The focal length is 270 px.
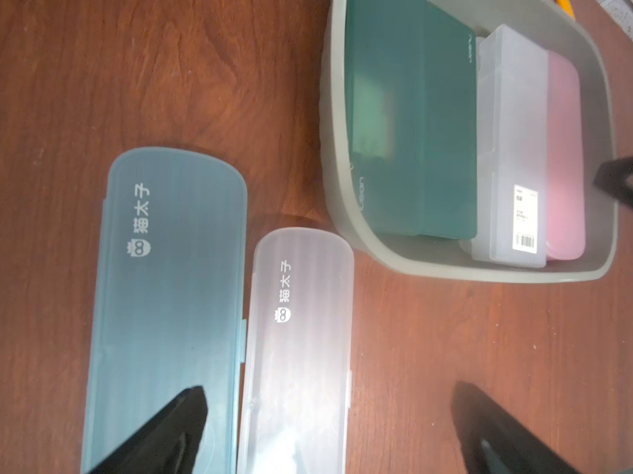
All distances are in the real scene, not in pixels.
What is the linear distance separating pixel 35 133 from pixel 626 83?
807 millimetres

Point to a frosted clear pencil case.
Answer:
(302, 349)

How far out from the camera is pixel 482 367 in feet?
0.874

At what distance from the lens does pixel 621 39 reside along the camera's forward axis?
0.460m

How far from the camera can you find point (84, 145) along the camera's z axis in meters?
0.162

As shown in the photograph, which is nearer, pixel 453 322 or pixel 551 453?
pixel 551 453

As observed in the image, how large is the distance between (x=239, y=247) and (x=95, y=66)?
13.0cm

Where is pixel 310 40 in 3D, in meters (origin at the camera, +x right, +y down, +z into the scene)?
(-0.004, -0.151, 0.222)

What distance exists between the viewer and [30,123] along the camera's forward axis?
154 millimetres

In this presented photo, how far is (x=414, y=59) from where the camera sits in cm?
22.6

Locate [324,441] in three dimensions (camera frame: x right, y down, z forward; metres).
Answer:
(0.006, 0.138, 0.187)

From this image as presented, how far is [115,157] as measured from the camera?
16.7cm

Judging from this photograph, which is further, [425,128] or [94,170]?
[425,128]

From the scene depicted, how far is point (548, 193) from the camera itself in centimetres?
26.6

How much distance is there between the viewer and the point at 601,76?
294mm

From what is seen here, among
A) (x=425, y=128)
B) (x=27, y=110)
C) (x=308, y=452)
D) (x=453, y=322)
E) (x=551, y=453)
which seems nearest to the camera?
(x=551, y=453)

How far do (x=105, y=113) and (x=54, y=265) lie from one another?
0.086 meters

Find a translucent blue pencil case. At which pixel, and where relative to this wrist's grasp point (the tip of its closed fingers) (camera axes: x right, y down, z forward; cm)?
(166, 287), offset (-9.2, -2.5, 6.5)

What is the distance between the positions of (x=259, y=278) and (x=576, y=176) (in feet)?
1.192
